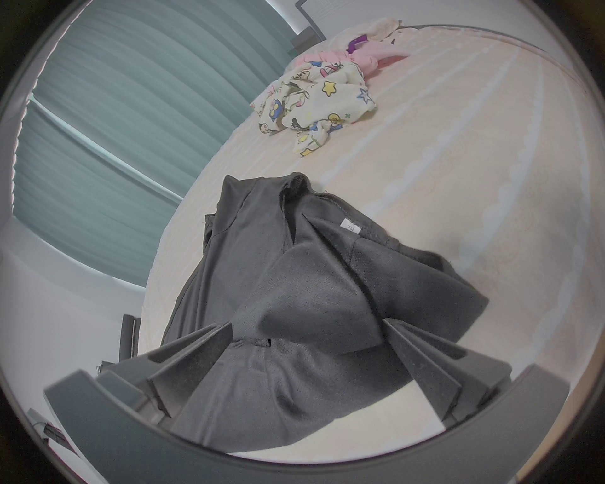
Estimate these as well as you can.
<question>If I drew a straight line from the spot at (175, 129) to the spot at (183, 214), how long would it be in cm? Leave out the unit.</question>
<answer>88.8</answer>
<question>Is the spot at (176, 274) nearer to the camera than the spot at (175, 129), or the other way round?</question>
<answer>spot at (176, 274)</answer>
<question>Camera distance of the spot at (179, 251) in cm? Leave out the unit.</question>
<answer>47.7</answer>
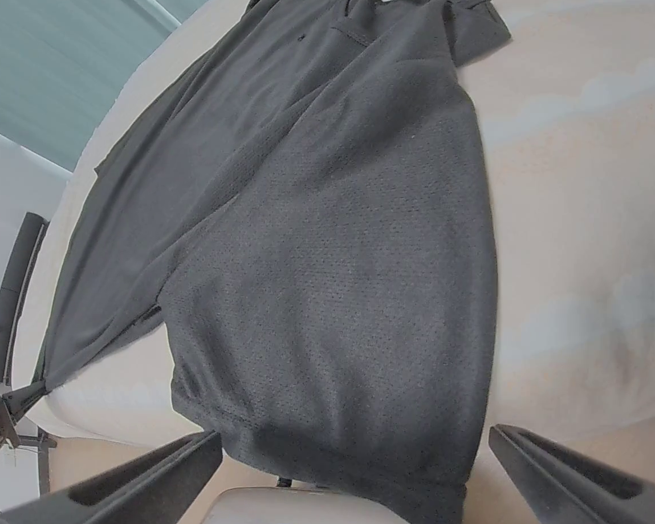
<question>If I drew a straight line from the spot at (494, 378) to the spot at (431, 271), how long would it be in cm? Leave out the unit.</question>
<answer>4.0</answer>
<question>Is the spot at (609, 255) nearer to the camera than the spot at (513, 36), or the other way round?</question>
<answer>spot at (609, 255)</answer>
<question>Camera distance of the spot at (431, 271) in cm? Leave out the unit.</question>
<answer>9.4</answer>
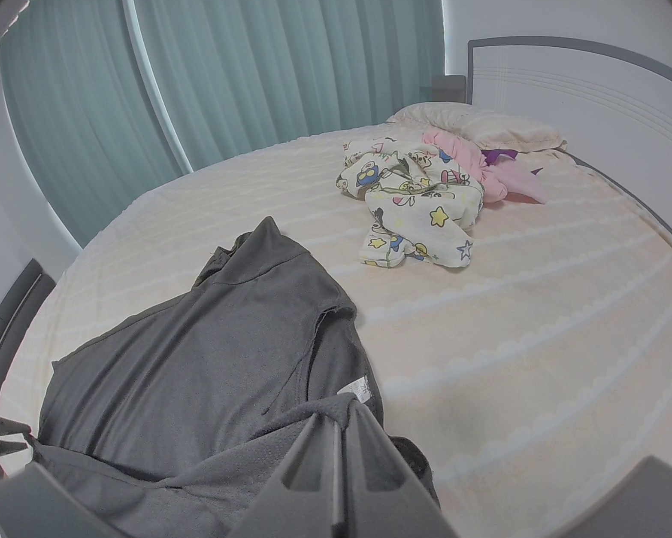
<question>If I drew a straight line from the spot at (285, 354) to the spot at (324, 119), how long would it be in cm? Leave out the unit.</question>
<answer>149.5</answer>
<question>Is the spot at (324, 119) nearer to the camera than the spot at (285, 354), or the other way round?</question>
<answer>spot at (285, 354)</answer>
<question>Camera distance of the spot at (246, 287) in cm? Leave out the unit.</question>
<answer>27.8</answer>
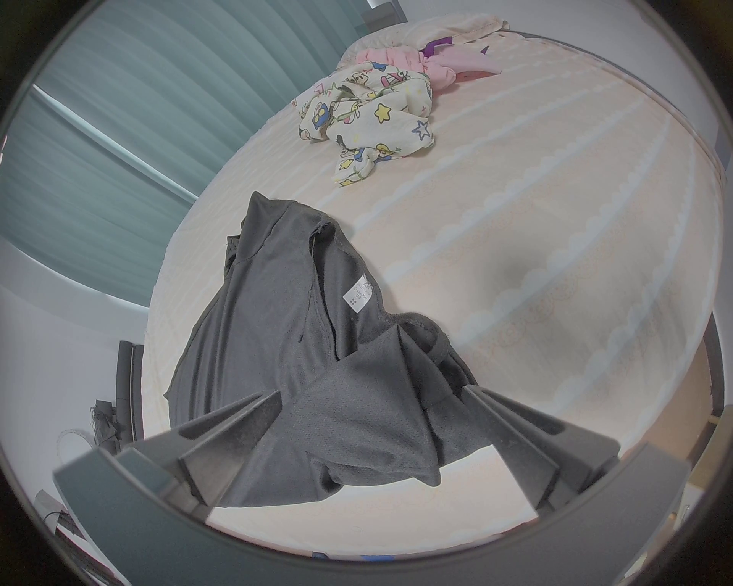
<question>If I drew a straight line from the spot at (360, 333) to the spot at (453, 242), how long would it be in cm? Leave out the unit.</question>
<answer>11.2</answer>
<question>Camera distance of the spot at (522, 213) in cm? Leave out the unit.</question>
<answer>13.8</answer>
